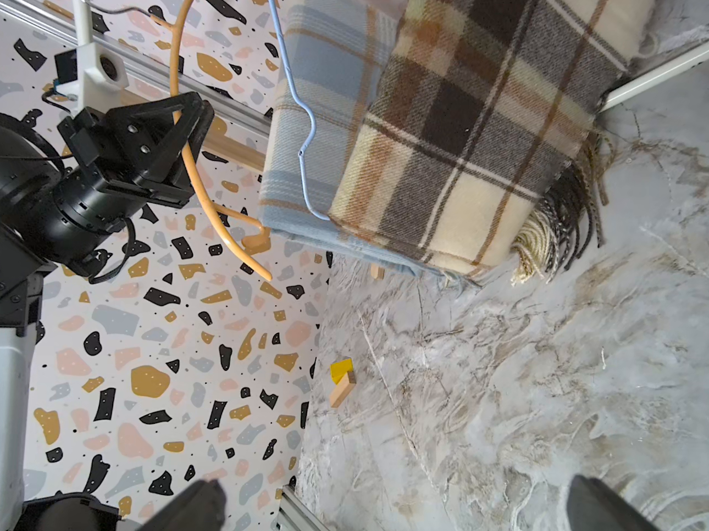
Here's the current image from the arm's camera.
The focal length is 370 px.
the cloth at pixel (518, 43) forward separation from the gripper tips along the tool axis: 11.1 inches.
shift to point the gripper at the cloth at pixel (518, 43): 3.6 inches to the right and 4.7 inches up.
